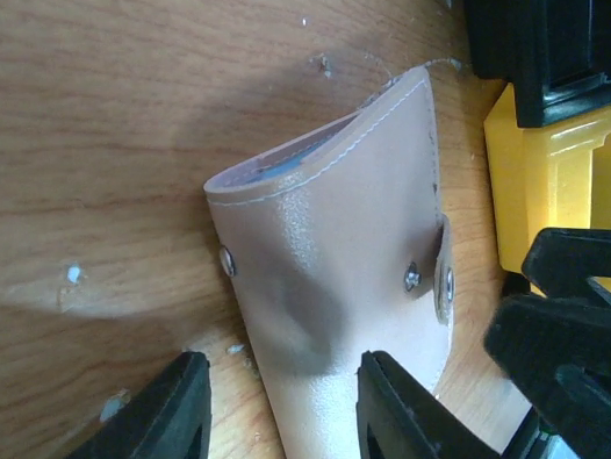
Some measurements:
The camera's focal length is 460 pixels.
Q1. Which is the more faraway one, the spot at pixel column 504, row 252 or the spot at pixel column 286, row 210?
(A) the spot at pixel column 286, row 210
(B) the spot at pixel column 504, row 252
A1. (B)

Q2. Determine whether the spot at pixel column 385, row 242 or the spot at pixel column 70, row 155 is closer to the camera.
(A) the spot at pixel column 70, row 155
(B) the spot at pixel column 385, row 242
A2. (A)

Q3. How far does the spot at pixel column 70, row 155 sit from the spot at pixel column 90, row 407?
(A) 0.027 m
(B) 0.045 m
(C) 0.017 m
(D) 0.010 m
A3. (B)

